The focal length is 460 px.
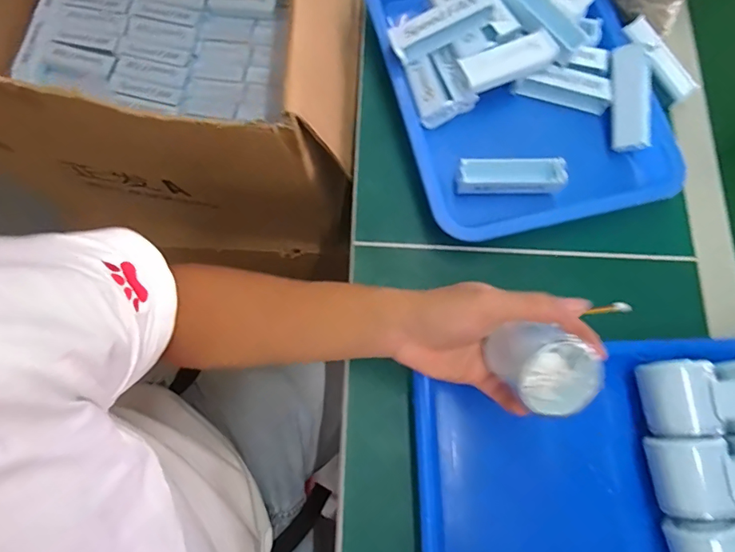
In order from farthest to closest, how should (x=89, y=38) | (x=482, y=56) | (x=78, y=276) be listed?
(x=89, y=38) > (x=482, y=56) > (x=78, y=276)

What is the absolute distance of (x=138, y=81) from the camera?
663mm

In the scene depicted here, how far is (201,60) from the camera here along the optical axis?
682 mm

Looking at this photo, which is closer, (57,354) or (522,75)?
(57,354)

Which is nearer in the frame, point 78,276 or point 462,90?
point 78,276

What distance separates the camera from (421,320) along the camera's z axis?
317mm

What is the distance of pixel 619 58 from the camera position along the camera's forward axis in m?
0.471

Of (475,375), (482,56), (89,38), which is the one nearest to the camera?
(475,375)

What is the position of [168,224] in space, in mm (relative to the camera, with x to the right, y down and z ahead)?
(-313, -81, 724)

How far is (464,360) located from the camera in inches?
13.56

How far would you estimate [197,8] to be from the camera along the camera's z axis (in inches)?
26.57

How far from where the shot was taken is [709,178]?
498 mm

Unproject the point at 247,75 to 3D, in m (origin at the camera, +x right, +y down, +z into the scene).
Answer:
(-0.179, -0.297, 0.681)

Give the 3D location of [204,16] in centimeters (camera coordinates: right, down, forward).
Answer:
(-24.1, -38.4, 68.0)

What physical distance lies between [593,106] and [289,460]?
524 mm

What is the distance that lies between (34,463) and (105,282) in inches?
4.14

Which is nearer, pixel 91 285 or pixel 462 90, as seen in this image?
pixel 91 285

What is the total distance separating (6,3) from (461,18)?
0.633 m

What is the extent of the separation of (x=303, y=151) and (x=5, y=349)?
0.279 metres

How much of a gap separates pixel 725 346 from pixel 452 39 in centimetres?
38.4

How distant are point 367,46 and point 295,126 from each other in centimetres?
21.9

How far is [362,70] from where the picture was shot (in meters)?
0.511

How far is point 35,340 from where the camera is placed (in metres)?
0.188
